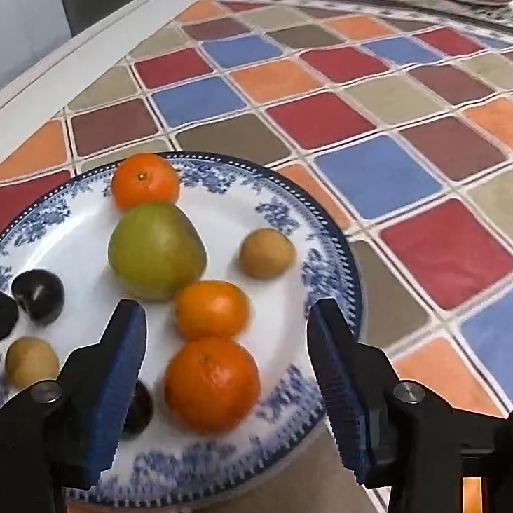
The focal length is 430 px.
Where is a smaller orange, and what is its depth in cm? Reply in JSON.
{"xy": [211, 310], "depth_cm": 18.6}
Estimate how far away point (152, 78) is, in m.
0.408
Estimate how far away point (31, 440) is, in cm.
6.1
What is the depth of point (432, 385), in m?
0.172
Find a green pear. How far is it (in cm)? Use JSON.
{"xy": [155, 250], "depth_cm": 19.6}
